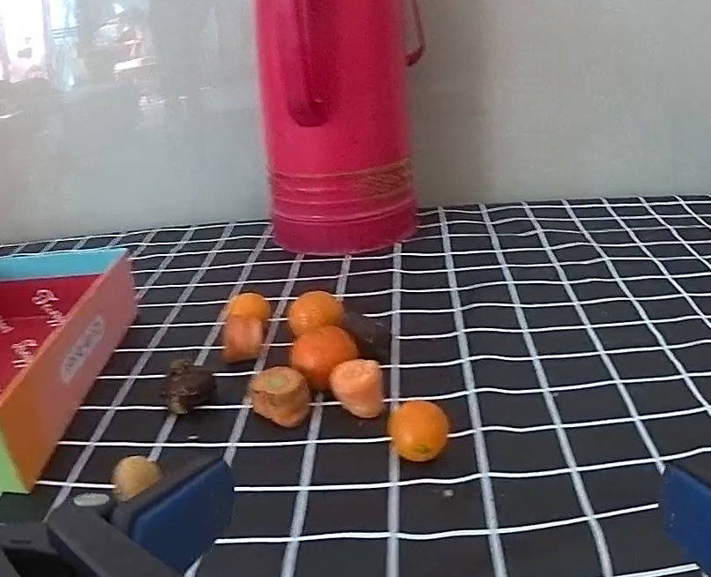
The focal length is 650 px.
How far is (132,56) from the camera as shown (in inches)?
27.17

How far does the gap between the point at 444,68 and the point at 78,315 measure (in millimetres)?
461

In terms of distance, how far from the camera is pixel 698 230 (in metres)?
0.593

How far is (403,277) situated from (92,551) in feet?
1.584

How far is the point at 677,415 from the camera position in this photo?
334mm

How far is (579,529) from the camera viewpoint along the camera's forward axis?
0.268m

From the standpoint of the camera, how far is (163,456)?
353 mm

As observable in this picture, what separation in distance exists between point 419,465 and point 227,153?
501 mm

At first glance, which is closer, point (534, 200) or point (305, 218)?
point (305, 218)

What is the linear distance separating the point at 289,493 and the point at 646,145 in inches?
23.25

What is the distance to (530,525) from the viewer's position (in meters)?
0.277

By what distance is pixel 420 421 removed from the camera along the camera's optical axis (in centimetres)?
32.4

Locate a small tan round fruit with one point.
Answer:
(138,476)

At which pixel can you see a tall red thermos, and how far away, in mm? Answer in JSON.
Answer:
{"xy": [338, 71], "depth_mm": 544}

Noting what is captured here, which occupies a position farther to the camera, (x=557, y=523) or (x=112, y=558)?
(x=557, y=523)

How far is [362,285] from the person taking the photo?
1.775 feet

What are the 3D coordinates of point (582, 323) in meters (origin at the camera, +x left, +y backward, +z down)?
(-0.161, -0.446, 0.025)

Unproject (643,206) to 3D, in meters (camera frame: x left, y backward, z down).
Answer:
(-0.317, -0.674, -0.094)

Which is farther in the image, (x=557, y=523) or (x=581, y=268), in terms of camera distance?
(x=581, y=268)
